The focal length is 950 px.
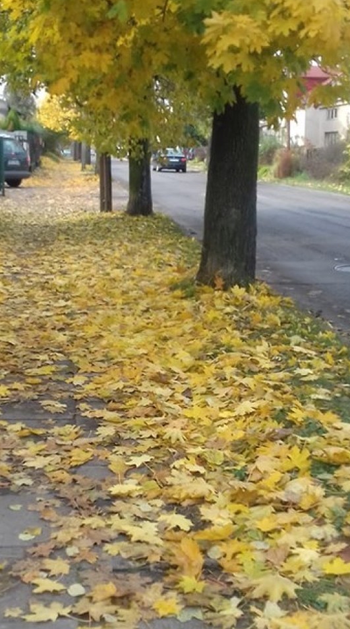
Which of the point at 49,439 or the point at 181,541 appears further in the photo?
the point at 49,439

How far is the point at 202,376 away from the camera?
6.42 meters

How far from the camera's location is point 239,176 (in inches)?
375

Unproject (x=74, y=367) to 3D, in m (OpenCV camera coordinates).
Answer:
(-0.74, 0.39, 6.94)

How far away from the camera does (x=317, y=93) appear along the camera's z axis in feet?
25.5

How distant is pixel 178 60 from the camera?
817 cm

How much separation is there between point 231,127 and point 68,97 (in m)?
6.88

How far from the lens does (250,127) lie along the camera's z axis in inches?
370

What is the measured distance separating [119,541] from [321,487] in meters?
1.05

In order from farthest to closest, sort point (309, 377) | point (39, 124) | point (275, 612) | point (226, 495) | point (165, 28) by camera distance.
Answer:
point (39, 124)
point (165, 28)
point (309, 377)
point (226, 495)
point (275, 612)

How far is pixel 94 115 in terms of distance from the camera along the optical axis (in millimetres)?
16646

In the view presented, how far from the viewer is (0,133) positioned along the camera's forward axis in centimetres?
3660

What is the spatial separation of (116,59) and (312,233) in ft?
33.8

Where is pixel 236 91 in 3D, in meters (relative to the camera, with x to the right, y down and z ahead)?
(0.59, -2.17, 9.20)

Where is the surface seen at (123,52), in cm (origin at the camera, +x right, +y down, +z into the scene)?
(-46, -233, 843)

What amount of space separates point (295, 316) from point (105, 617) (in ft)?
18.3

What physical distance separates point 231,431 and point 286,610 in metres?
1.89

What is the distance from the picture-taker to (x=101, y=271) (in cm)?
1195

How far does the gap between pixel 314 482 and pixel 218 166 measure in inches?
219

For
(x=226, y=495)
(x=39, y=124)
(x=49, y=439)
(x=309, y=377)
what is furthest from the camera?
(x=39, y=124)

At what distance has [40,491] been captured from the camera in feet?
14.8

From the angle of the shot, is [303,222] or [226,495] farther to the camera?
[303,222]
